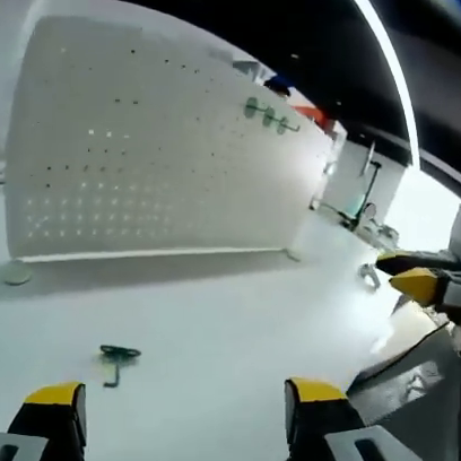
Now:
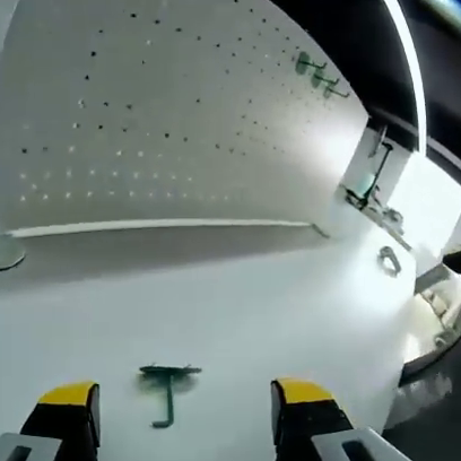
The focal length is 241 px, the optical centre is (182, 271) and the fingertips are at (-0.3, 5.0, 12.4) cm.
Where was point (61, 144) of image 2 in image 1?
[66, 185]
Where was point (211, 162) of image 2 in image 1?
[189, 198]
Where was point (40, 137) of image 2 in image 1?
[49, 177]
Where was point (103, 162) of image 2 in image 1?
[100, 204]
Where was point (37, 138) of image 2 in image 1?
[47, 178]
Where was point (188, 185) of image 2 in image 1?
[171, 220]
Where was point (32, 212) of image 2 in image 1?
[40, 243]
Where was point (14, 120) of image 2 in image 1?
[28, 161]
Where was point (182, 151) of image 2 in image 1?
[163, 193]
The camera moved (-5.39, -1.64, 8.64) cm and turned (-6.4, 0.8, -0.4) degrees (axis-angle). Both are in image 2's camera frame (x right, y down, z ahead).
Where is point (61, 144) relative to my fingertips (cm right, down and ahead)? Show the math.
In image 1: (66, 185)
Lens distortion: too large to triangulate
Depth by eye: about 19.2 cm
Right of the camera: about -12.0 cm
Down from the camera: about -12.6 cm
From the fingertips = (right, down, depth) - fingertips = (-12.0, -12.6, 19.2) - (-0.3, 5.0, 12.4) = (-11.7, -17.6, 6.8) cm
Would closing now pinch that exact spot? no
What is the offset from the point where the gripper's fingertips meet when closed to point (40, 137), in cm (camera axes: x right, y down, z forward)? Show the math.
In image 1: (49, 177)
Lens distortion: too large to triangulate
Depth by eye: about 17.4 cm
Right of the camera: about -13.6 cm
Down from the camera: about -12.9 cm
From the fingertips = (right, down, depth) - fingertips = (-13.6, -12.9, 17.4) - (-0.3, 5.0, 12.4) = (-13.3, -17.9, 5.0) cm
Would closing now pinch that exact spot? no
